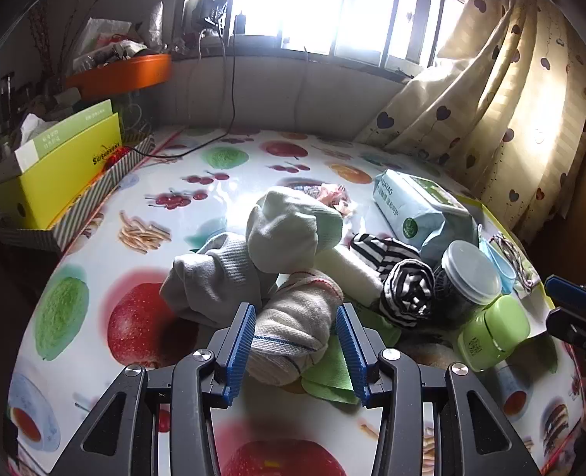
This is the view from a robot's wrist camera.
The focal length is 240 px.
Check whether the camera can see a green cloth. yes
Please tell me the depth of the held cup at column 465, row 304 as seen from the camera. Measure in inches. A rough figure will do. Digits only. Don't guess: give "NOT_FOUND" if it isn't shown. NOT_FOUND
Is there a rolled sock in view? yes
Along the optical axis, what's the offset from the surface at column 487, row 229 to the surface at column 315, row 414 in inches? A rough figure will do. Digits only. -8
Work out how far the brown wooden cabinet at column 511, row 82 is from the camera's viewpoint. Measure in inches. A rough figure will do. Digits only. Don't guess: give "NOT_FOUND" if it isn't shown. NOT_FOUND
